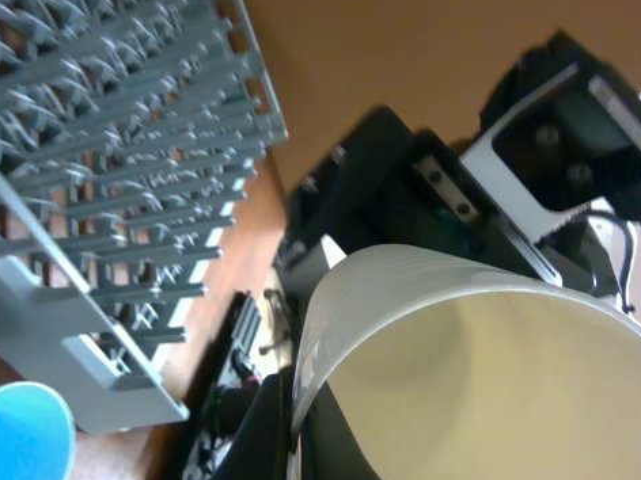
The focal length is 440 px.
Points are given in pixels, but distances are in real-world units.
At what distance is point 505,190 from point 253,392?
0.42 metres

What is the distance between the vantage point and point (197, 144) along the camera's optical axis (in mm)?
546

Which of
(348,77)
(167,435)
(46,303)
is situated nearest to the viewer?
(46,303)

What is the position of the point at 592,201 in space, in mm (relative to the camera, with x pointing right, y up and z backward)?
(107, 15, -178)

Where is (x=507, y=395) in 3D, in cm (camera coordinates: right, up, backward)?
(5.7, -4.8, -13.8)

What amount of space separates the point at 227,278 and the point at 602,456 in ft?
1.89

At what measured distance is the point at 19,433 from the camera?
0.792ft

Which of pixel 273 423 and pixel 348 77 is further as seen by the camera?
pixel 348 77

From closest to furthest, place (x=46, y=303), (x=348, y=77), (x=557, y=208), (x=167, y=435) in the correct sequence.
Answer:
(x=557, y=208), (x=46, y=303), (x=167, y=435), (x=348, y=77)

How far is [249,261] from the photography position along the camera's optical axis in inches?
29.01

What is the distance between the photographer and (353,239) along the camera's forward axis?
8.51 inches

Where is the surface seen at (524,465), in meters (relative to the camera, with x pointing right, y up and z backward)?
(0.058, -0.064, -0.126)

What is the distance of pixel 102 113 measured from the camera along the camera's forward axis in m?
0.40

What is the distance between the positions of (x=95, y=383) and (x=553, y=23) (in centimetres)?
81.0

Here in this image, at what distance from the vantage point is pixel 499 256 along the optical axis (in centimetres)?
19.1

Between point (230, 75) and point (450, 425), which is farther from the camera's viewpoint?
point (230, 75)

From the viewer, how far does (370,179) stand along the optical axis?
173 mm

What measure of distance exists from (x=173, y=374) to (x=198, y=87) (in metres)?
0.36

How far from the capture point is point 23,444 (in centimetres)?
24.1

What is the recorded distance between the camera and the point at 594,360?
0.11 meters

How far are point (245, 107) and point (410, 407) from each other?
511 millimetres

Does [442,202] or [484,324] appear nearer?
[484,324]

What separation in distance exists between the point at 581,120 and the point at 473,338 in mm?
90
